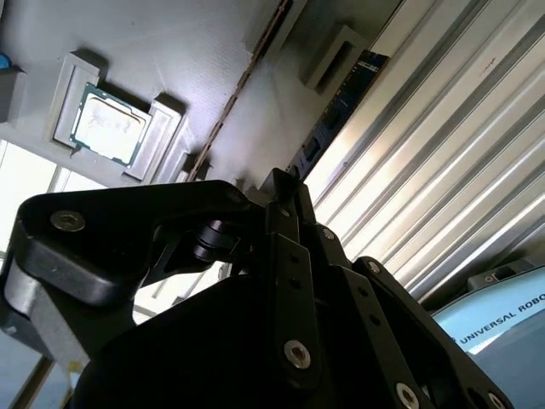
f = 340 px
Which is farther out, the point at (527, 99) or the ram at (340, 104)?
point at (527, 99)
Which is farther out, the point at (241, 210) or the point at (393, 183)?
point at (393, 183)
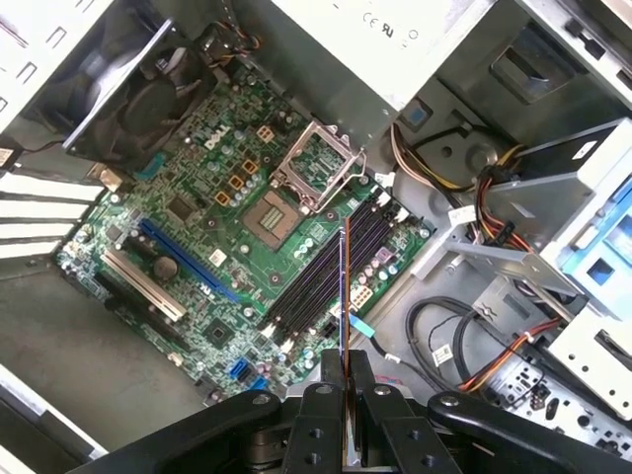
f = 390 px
Which is farther out, the point at (184, 337) or the point at (242, 402)?
point at (184, 337)
Which is farther out, the point at (78, 415) or the open processor socket at (272, 211)?
open processor socket at (272, 211)
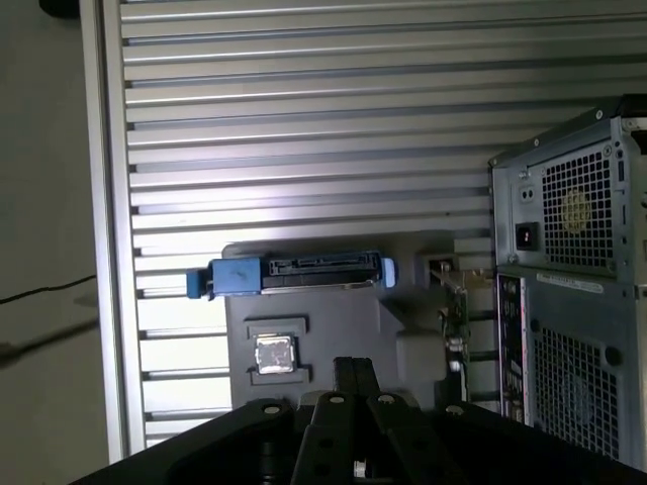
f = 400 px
Which is farther out, the point at (325, 264) or the processor chip at (273, 354)?
processor chip at (273, 354)
